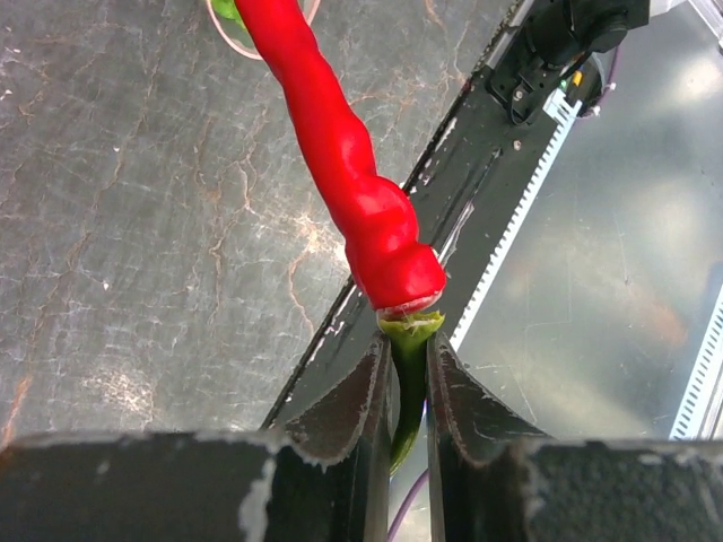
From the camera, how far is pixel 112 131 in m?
0.398

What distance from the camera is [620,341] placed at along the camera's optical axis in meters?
0.568

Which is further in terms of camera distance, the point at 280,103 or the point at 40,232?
the point at 280,103

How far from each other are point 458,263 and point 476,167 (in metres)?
0.106

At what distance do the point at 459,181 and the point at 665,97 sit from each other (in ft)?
1.179

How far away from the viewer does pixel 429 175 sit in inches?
19.27

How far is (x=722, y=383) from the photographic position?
631 millimetres

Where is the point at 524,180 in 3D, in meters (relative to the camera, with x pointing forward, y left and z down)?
(0.527, -0.182, -0.101)

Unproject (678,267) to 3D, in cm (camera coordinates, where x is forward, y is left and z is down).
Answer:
(60.9, -42.5, -0.5)

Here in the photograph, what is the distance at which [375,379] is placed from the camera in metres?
0.098

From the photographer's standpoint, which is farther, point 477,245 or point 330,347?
point 477,245

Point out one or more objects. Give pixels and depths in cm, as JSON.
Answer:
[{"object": "red chili", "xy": [364, 192], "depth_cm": 13.2}]

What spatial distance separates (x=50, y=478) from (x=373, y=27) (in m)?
0.511

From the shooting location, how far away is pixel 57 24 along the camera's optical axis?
389 millimetres

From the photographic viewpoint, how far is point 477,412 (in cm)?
7.9

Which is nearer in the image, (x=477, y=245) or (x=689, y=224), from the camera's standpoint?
(x=477, y=245)

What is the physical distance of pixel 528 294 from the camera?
20.55 inches

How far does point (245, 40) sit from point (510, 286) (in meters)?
0.348
